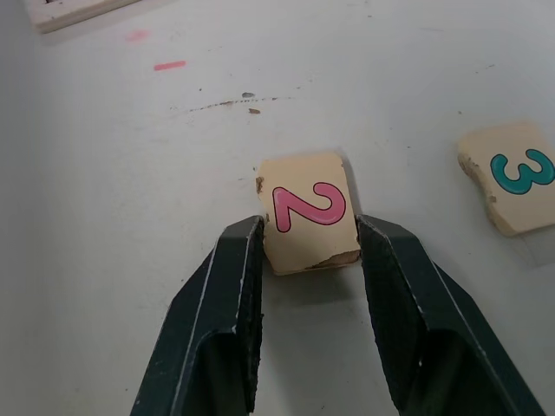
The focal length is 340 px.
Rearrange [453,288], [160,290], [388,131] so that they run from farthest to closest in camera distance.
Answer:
[388,131], [160,290], [453,288]

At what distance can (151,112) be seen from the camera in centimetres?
11.9

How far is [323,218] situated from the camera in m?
0.101

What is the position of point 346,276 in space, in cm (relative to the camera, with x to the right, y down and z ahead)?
(2.1, 2.1, 9.9)

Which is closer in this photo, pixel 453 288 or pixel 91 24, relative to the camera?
pixel 453 288

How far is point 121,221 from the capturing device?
0.105 metres

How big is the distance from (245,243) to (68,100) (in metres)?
0.089

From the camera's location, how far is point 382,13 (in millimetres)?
137

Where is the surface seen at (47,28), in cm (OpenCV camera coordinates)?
(-8.7, -6.8, 12.9)

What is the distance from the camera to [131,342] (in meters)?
0.092

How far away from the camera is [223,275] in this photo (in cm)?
6.9

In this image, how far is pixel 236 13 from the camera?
13.5cm

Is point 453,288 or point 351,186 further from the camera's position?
point 351,186

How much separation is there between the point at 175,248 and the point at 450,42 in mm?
129

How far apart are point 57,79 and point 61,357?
0.094 metres

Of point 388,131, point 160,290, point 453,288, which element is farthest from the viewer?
point 388,131

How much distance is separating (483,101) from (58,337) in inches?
6.17

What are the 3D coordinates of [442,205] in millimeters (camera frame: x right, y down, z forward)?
(53, 0, 108)

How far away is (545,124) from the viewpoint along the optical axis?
0.393 feet

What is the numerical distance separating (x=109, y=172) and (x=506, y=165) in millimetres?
128

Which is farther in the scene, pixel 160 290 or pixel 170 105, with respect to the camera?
pixel 170 105

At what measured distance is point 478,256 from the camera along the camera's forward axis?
0.103 metres

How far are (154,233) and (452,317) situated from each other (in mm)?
82
